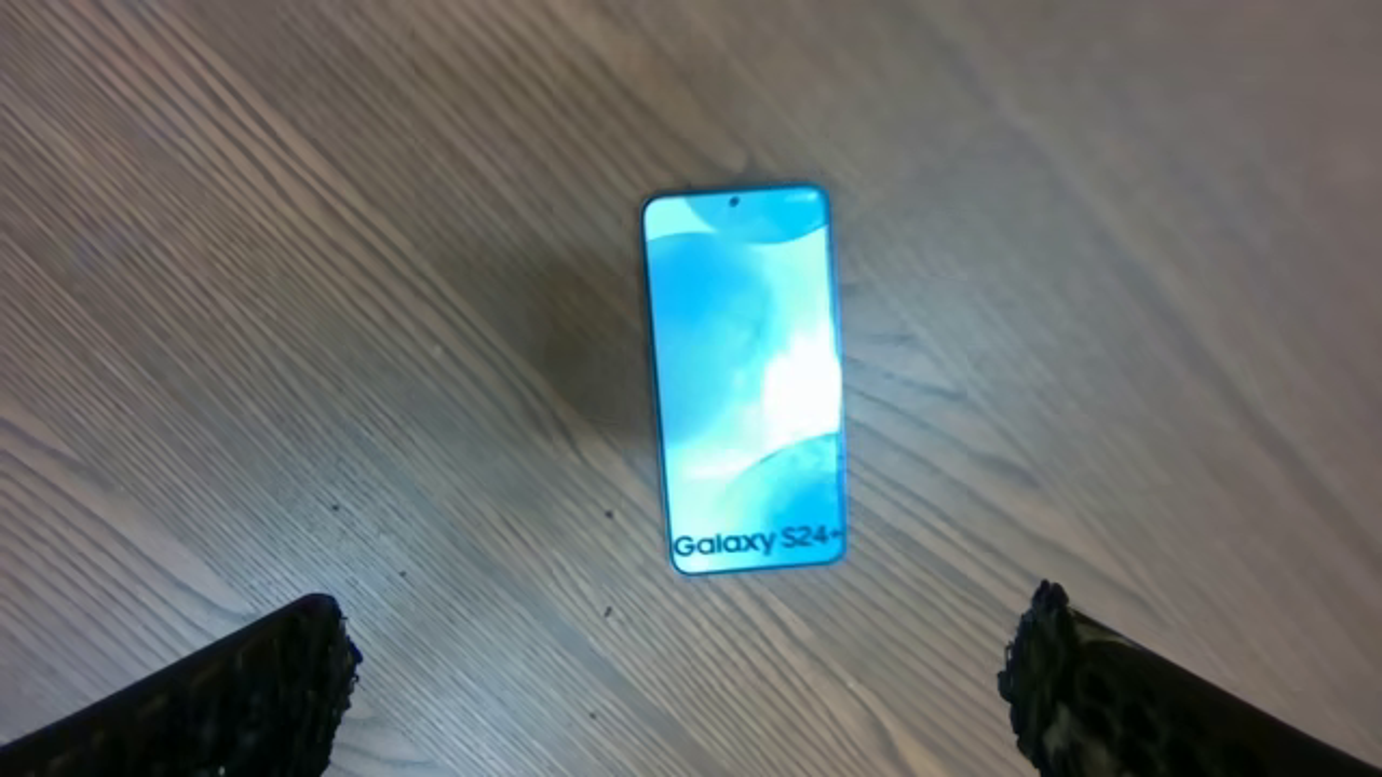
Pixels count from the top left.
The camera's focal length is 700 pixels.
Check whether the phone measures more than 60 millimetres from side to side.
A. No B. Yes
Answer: B
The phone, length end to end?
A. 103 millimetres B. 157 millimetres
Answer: B
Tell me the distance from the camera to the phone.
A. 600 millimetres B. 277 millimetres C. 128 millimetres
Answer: B
